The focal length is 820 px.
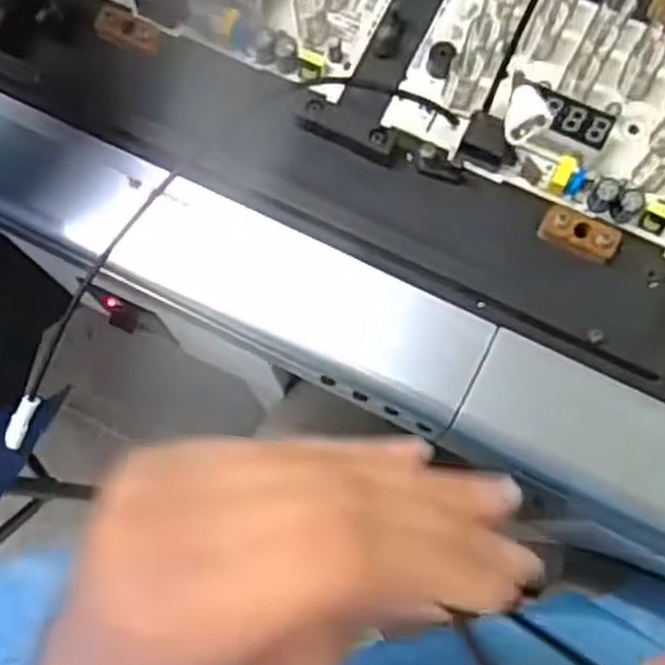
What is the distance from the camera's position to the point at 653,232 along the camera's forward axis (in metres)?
0.357

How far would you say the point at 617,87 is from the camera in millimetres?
373

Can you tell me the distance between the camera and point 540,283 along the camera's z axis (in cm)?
35.4

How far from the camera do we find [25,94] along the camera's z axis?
37.6 centimetres

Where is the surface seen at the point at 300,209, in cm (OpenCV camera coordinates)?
(-1.4, -5.1, 35.7)

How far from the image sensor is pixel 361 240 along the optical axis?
13.99 inches

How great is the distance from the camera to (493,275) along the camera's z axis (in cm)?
35.4

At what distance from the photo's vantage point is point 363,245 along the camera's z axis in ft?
1.167

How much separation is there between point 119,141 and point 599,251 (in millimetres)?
216

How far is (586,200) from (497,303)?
5.8 centimetres

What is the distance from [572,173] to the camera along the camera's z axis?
1.161 feet

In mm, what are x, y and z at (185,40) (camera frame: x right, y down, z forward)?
(-68, -131, 382)

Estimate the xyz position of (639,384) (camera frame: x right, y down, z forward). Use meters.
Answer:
(0.122, 0.022, 0.336)

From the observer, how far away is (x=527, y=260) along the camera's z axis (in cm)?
35.7
